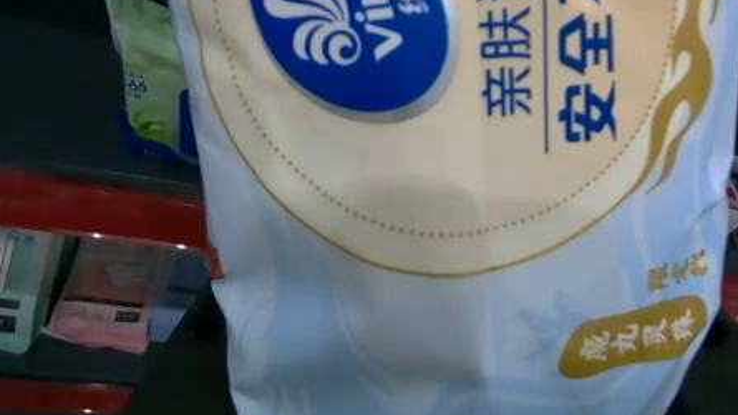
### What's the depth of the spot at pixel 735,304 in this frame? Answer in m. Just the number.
0.428

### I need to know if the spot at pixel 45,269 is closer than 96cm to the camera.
Yes

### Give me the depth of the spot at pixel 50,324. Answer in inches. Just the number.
26.3

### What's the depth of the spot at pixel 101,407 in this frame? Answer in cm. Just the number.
66.7

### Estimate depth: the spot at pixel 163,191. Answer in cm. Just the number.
34.3

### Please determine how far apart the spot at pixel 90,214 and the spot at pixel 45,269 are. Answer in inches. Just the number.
15.4

